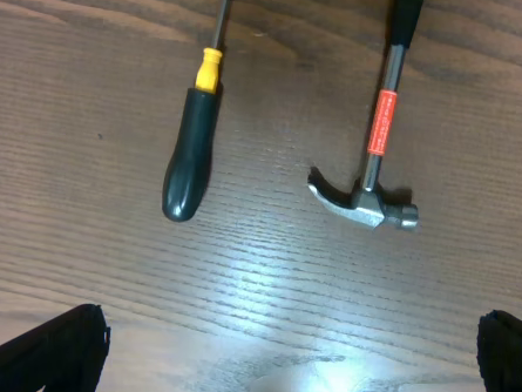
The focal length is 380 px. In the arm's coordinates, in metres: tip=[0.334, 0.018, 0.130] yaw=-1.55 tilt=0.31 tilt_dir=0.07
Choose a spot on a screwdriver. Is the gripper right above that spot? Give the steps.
Screwdriver: pixel (188, 171)
Spot straight below the gripper: (295, 214)
Error right in the image ≈ -0.061 m
Error up in the image ≈ 0.027 m
Image right, in the arm's axes = (cos(yaw), sin(yaw)) = (cos(-1.55), sin(-1.55)) = (0.021, -1.000)
Image up, in the arm's axes = (-sin(yaw), cos(yaw)) = (1.000, 0.021)
Move = error right × image right + error up × image up = -0.061 × (0.021, -1.000) + 0.027 × (1.000, 0.021) = (0.026, 0.062) m
Goal = tip + move = (0.334, 0.018) + (0.026, 0.062) = (0.360, 0.080) m
Length of the move = √(0.026² + 0.062²) = 0.067 m
Lined up (within 0.02 m)? 0.067 ≥ 0.02, so no
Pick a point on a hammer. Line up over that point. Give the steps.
Hammer: pixel (363, 205)
Spot straight below the gripper: (295, 214)
Error right in the image ≈ 0.038 m
Error up in the image ≈ 0.009 m
Image right, in the arm's axes = (cos(yaw), sin(yaw)) = (cos(-1.55), sin(-1.55)) = (0.021, -1.000)
Image up, in the arm's axes = (-sin(yaw), cos(yaw)) = (1.000, 0.021)
Move = error right × image right + error up × image up = 0.038 × (0.021, -1.000) + 0.009 × (1.000, 0.021) = (0.010, -0.038) m
Goal = tip + move = (0.334, 0.018) + (0.010, -0.038) = (0.344, -0.020) m
Length of the move = √(0.010² + (-0.038)²) = 0.039 m
Already lined up (within 0.02 m)? 0.039 ≥ 0.02, so no
